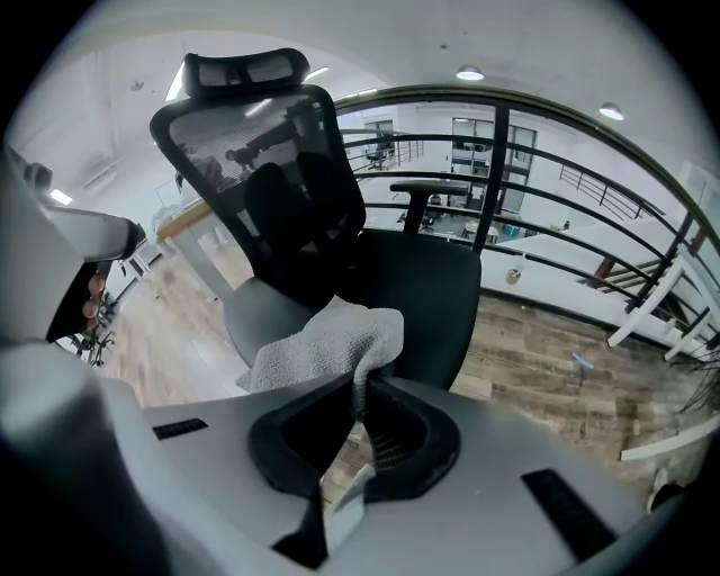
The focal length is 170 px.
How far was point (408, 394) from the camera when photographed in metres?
0.075

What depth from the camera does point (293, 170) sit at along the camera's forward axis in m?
0.372

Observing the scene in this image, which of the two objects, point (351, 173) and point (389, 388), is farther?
point (351, 173)

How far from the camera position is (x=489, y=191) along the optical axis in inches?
23.97

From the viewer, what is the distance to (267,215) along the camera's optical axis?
1.150 feet

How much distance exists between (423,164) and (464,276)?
5.722 metres

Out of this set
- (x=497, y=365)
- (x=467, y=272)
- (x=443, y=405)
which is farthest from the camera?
(x=497, y=365)

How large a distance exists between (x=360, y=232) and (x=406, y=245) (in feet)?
0.737

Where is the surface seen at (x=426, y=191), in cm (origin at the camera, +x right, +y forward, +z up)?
(20.1, 45.7, 30.4)

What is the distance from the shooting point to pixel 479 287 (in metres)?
0.414

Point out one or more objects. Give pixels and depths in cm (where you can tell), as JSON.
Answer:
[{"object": "black office chair", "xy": [434, 287], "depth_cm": 41.7}, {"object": "grey cloth", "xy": [327, 341]}]

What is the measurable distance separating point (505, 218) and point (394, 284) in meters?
0.762

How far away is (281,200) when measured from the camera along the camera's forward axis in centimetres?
36.9

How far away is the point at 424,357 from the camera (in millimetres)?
306

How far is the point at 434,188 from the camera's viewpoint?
0.438 metres

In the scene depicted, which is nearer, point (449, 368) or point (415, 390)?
point (415, 390)

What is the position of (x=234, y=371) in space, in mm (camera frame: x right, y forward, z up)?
(-740, 810, -471)

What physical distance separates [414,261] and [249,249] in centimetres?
43.7
